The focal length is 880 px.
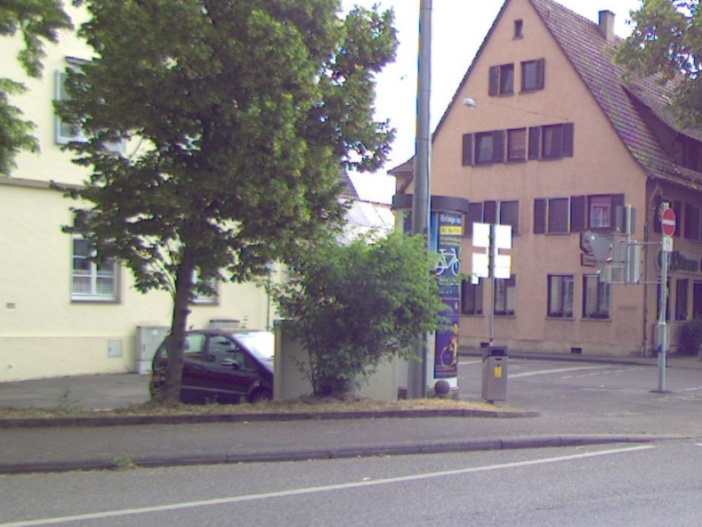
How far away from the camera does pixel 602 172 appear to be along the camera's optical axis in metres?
32.2

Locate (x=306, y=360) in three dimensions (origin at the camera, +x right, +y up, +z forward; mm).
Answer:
(-637, -1460, 14112)

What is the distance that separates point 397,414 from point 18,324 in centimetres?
1473

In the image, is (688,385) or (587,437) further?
(688,385)

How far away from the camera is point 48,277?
23715 mm

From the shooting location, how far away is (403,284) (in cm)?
1270

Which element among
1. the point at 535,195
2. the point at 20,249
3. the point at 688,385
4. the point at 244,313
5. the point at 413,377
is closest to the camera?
the point at 413,377

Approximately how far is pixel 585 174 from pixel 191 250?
75.4 ft

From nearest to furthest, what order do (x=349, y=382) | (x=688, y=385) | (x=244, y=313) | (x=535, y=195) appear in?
(x=349, y=382) → (x=688, y=385) → (x=244, y=313) → (x=535, y=195)

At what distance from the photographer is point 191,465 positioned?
8539 millimetres

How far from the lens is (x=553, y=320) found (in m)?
33.5

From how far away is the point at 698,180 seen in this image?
34.3m

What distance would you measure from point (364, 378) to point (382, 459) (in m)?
5.64

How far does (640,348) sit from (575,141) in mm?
8113

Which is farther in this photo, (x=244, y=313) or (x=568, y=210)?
(x=568, y=210)

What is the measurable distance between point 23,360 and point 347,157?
14128 millimetres

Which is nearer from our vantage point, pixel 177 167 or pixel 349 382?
pixel 177 167

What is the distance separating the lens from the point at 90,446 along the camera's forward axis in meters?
8.90

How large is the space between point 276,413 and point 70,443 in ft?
8.91

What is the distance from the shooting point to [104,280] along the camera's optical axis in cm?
2479

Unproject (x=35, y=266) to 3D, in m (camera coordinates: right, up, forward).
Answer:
(-7.38, -0.15, 23.51)

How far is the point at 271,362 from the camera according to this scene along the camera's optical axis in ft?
46.7

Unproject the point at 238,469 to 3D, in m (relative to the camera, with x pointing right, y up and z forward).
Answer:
(-0.99, -1.80, 8.27)
